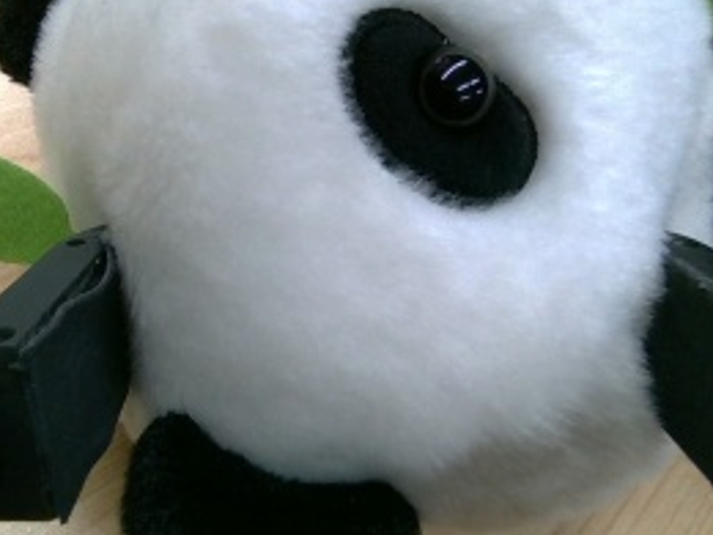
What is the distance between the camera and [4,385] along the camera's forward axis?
0.061 meters

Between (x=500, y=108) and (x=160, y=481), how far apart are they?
61mm

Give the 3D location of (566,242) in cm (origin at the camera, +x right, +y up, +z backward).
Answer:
(2.5, 0.3, -7.2)

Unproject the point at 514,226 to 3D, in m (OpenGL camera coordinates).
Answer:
(0.018, 0.005, -0.071)

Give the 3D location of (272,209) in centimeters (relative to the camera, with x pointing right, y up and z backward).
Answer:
(-1.0, 0.7, -7.2)

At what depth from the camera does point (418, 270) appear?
6.8 centimetres

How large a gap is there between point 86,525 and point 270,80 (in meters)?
0.094

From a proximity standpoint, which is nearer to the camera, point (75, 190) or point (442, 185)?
point (442, 185)

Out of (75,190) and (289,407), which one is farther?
(75,190)

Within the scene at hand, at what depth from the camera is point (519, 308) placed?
0.070m

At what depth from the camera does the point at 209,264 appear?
0.075 metres

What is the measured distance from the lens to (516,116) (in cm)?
7.2

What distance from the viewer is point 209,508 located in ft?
0.235

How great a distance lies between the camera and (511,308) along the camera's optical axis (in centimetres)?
7.0

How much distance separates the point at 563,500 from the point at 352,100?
0.061 m

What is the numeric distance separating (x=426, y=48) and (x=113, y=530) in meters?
0.105

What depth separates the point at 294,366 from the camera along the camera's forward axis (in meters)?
0.070

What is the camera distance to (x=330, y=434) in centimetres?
7.2

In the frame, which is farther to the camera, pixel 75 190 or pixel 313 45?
pixel 75 190

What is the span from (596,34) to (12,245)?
0.331 ft
